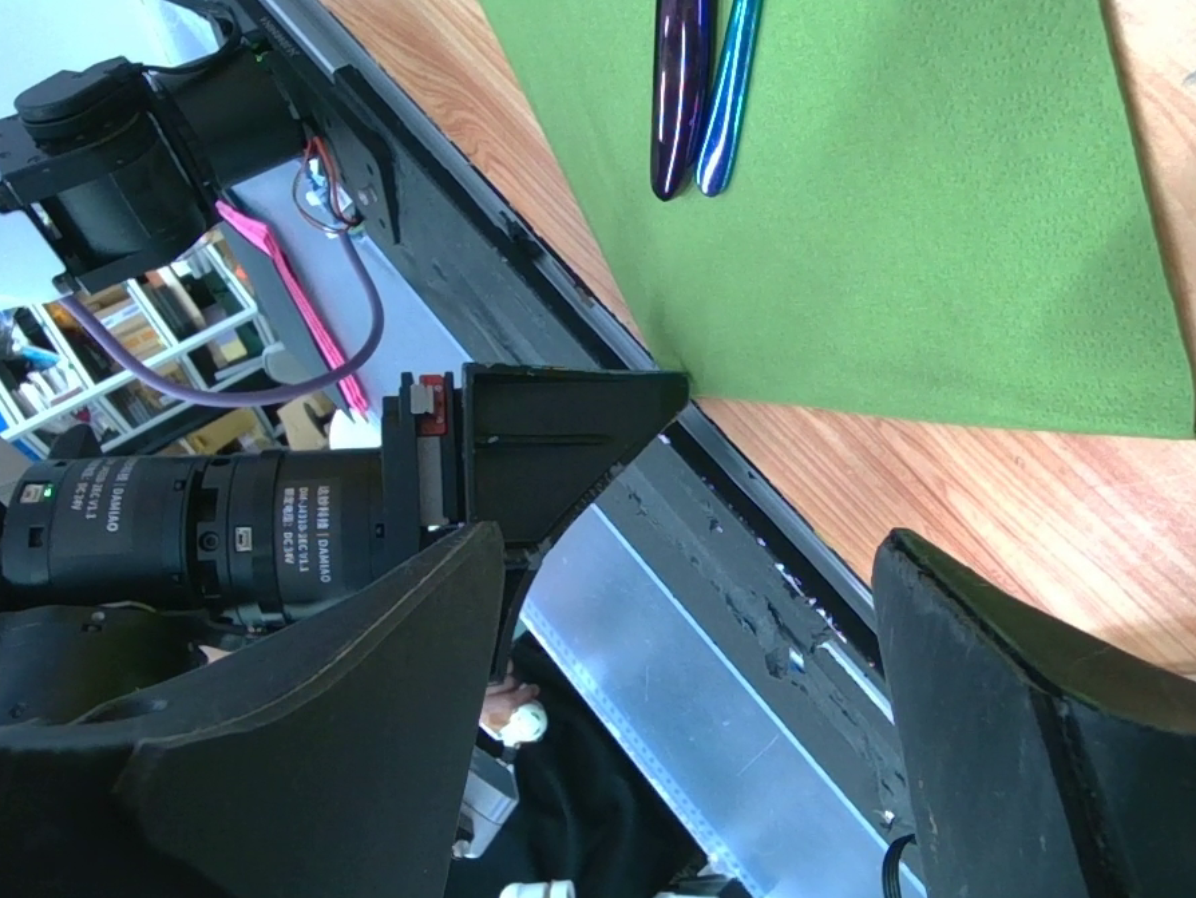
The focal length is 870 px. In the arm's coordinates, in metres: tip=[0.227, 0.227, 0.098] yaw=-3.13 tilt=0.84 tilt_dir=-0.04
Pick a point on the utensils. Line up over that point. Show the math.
Utensils: at (680, 64)
Spot straight below the gripper: (985, 314)
Offset right in the image ≈ -0.093 m
Offset up in the image ≈ 0.026 m
Image right, in the arm's axes = (cos(yaw), sin(yaw)) = (cos(-3.13), sin(-3.13)) = (-1.000, -0.012)
Image up, in the arm's axes = (-sin(yaw), cos(yaw)) = (0.012, -1.000)
Move = offset right * image right + offset up * image up = -0.093 * (-1.000, -0.012) + 0.026 * (0.012, -1.000) = (0.093, -0.025) m
Target = tip + move = (0.227, 0.227) + (0.093, -0.025) = (0.320, 0.202) m
Distance to move = sqrt(0.093^2 + (-0.025)^2) = 0.096 m
Lined up to begin with (within 0.02 m)? 0.096 >= 0.02, so no
